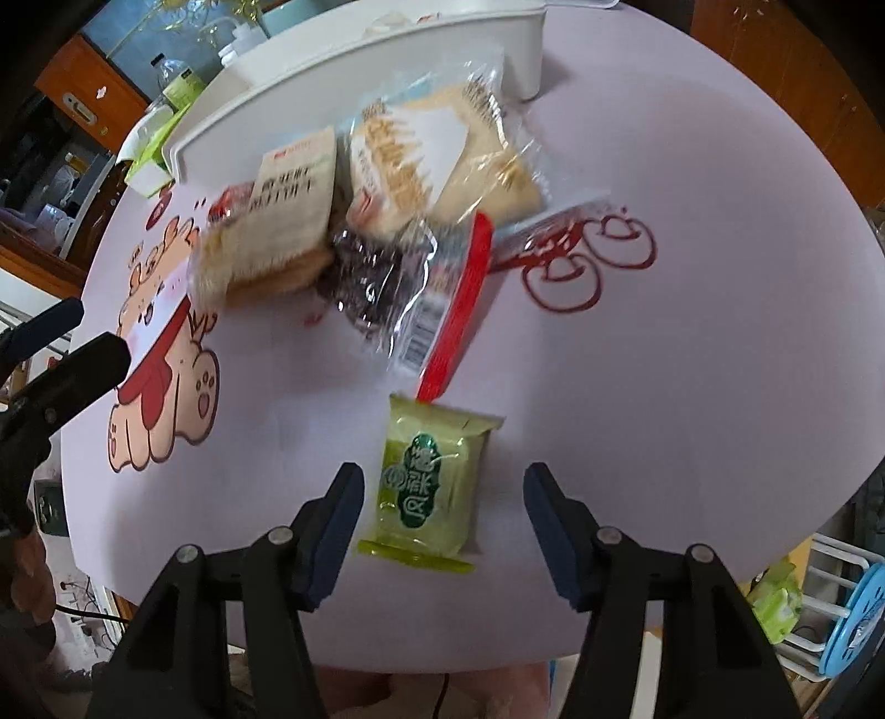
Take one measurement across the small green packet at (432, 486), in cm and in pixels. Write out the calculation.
Real size ~ 3.8 cm
Opposite edges: (381, 475), (473, 496)
Apparent size = sqrt((473 - 381)**2 + (496 - 475)**2) = 94 px
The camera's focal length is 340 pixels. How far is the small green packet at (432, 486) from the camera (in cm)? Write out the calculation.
Depth = focal length * real size / apparent size = 340 * 3.8 / 94 = 13.7 cm
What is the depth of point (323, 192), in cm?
14.9
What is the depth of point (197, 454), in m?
0.177
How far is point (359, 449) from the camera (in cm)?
15.4
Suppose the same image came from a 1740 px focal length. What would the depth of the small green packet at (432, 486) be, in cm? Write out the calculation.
Depth = focal length * real size / apparent size = 1740 * 3.8 / 94 = 70.3 cm
